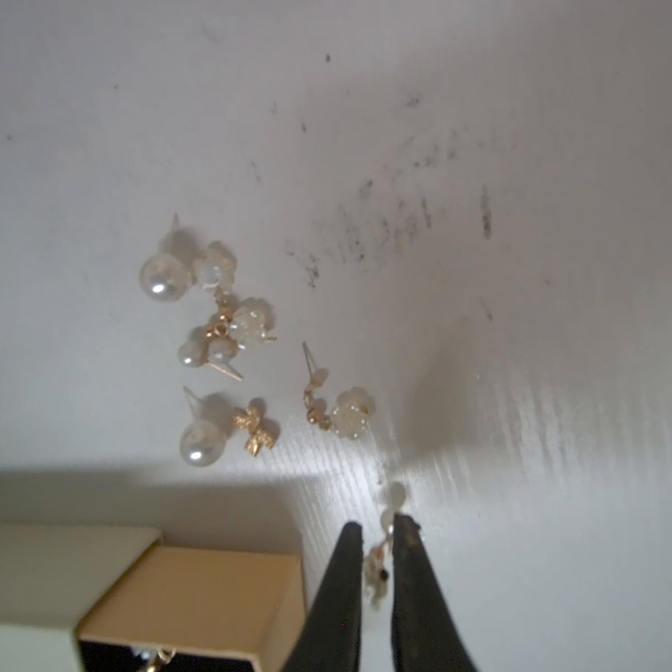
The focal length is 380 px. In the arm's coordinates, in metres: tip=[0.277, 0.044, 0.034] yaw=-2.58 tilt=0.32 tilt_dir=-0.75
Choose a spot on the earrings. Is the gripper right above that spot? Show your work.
Earrings: pixel (227, 343)
Where the gripper would land: (373, 488)
Offset right in the image ~ -0.045 m
Offset up in the image ~ 0.043 m
Image right, in the arm's axes = (cos(yaw), sin(yaw)) = (cos(-2.58), sin(-2.58)) = (-0.846, -0.533)
Image up, in the arm's axes = (-sin(yaw), cos(yaw)) = (0.533, -0.846)
Move = offset right * image right + offset up * image up = -0.045 * (-0.846, -0.533) + 0.043 * (0.533, -0.846) = (0.061, -0.012) m
New position = tip + move = (0.277, 0.044) + (0.061, -0.012) = (0.338, 0.032) m
Distance to move = sqrt(0.061**2 + (-0.012)**2) = 0.062 m
Lined up (within 0.02 m)? 0.062 >= 0.02, so no
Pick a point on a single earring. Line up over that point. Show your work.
Single earring: pixel (378, 568)
Where the gripper would land: (373, 488)
Offset right in the image ~ 0.001 m
Offset up in the image ~ -0.027 m
Image right, in the arm's axes = (cos(yaw), sin(yaw)) = (cos(-2.58), sin(-2.58)) = (-0.846, -0.533)
Image up, in the arm's axes = (-sin(yaw), cos(yaw)) = (0.533, -0.846)
Move = offset right * image right + offset up * image up = 0.001 * (-0.846, -0.533) + (-0.027) * (0.533, -0.846) = (-0.015, 0.022) m
New position = tip + move = (0.277, 0.044) + (-0.015, 0.022) = (0.262, 0.066) m
Distance to move = sqrt((-0.015)**2 + 0.022**2) = 0.027 m
Already lined up (within 0.02 m)? 0.027 >= 0.02, so no
